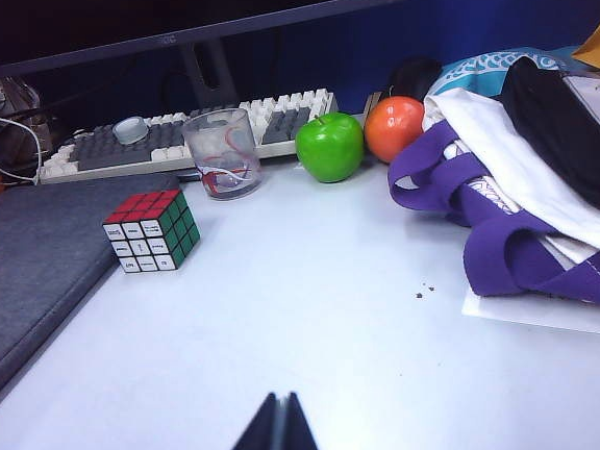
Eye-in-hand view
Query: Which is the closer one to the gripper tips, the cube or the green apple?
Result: cube
